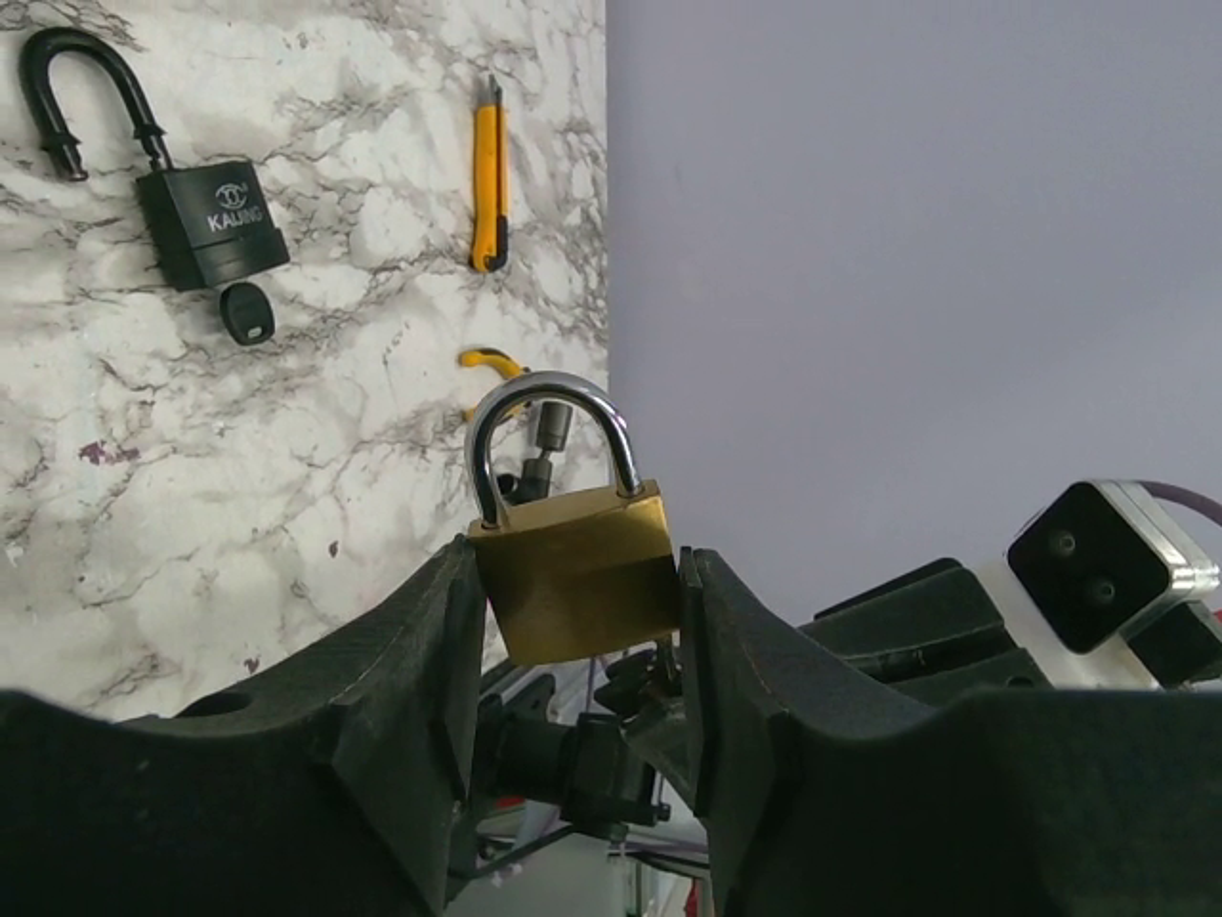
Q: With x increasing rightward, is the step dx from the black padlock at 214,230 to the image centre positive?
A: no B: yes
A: B
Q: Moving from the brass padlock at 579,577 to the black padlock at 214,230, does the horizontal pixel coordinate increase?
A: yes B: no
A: B
